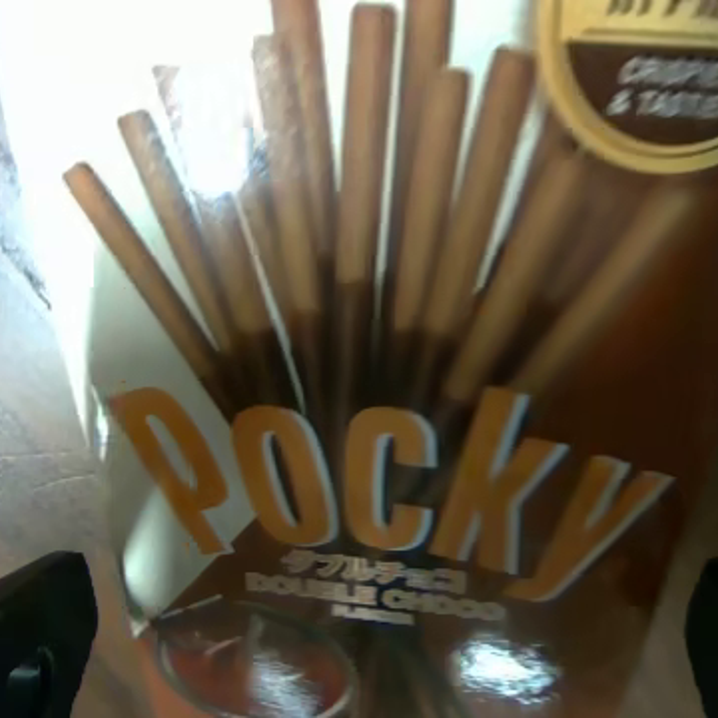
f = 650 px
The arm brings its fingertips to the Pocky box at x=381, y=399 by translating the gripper 0.000 metres to the right, 0.037 metres up and 0.009 metres back.
